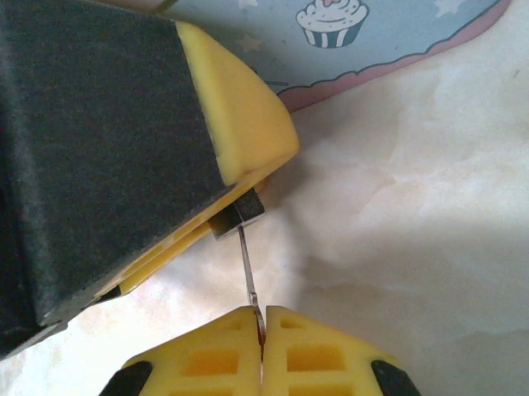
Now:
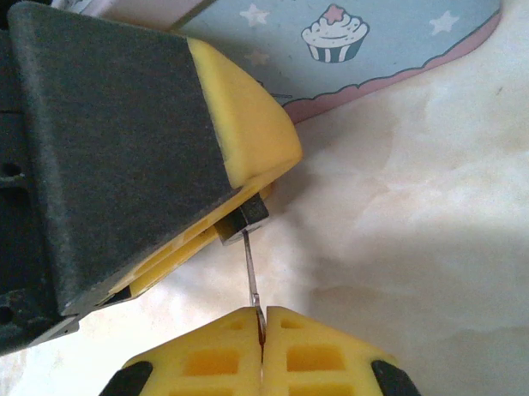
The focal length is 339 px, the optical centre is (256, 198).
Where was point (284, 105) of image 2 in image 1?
[279, 93]
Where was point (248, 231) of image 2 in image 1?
[243, 227]
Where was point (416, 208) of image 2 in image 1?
[424, 201]
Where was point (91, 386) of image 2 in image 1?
[88, 381]
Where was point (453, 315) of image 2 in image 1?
[464, 316]
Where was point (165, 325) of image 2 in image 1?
[162, 321]
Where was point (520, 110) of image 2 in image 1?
out of view
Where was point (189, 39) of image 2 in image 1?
[178, 23]
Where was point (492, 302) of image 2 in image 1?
[507, 303]
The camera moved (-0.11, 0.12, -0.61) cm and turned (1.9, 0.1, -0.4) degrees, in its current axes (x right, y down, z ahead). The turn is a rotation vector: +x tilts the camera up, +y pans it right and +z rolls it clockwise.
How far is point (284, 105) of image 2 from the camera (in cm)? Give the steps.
Same point in image 1: (279, 93)
Lens distortion: small
Corrected for the turn = (279, 93) rotated by (-1.9, -0.1, 0.4) degrees = (279, 105)
Disparity in x = 279 − 284 = -5 px, too small to triangulate
Depth by eye ≈ 11.4 cm
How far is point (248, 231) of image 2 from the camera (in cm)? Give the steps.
Same point in image 1: (243, 227)
Lens distortion: small
Corrected for the turn = (243, 227) rotated by (-1.9, -0.1, 0.4) degrees = (242, 238)
Disparity in y = 238 − 231 = 7 px, too small to triangulate
Depth by eye ≈ 11.4 cm
